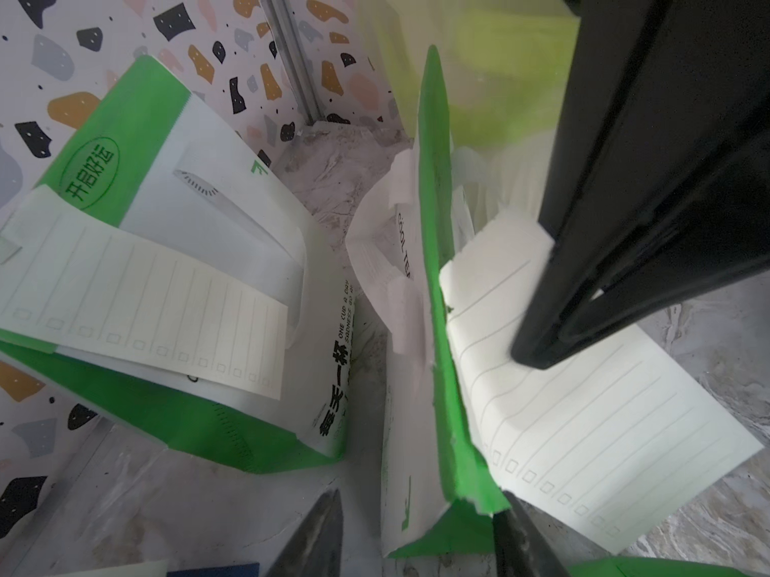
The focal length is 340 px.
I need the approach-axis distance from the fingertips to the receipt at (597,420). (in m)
0.023 m
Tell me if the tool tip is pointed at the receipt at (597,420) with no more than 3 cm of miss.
No
